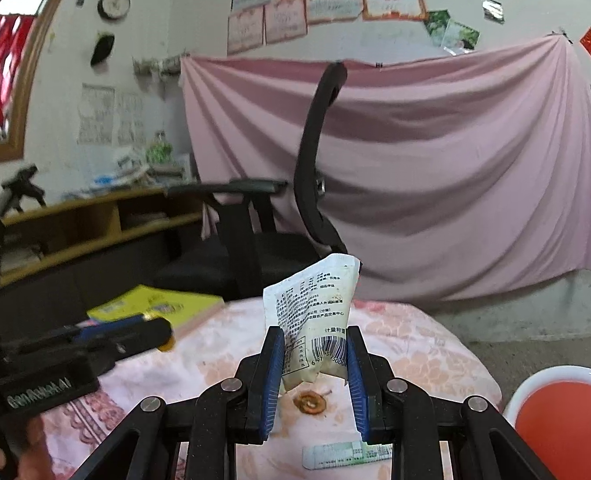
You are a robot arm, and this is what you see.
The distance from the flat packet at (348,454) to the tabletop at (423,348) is 6in.
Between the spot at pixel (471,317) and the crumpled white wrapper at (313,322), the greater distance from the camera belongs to the spot at pixel (471,317).
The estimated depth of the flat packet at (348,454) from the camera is 6in.
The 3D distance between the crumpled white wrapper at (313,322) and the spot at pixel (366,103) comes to 38in.
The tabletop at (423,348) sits 10in from the camera.
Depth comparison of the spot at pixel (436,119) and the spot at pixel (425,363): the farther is the spot at pixel (436,119).
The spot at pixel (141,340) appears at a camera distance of 5in.
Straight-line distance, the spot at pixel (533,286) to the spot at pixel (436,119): 33in.
